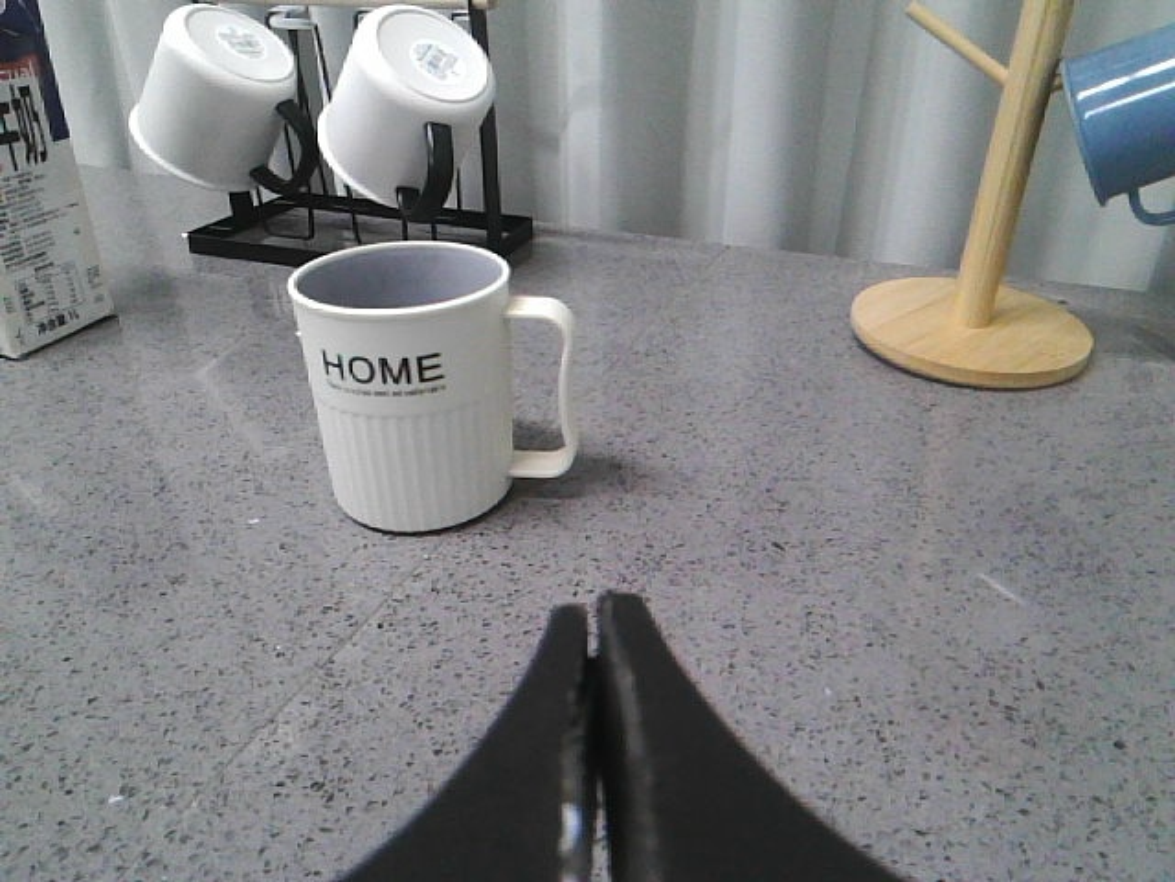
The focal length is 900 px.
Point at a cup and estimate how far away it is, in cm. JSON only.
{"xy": [414, 388], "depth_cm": 32.7}
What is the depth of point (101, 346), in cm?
51.8
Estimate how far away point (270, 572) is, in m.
0.341
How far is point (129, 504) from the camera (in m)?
0.381
